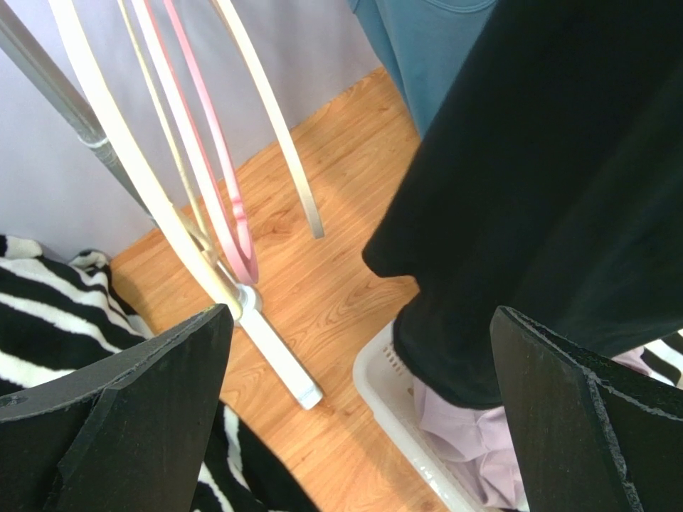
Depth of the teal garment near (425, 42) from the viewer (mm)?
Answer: ~472 mm
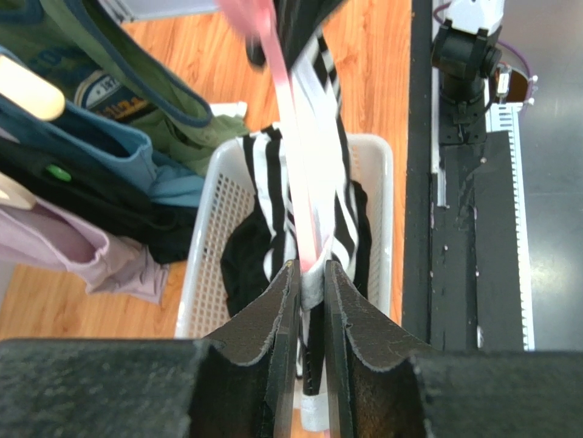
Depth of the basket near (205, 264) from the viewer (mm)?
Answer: ~552 mm
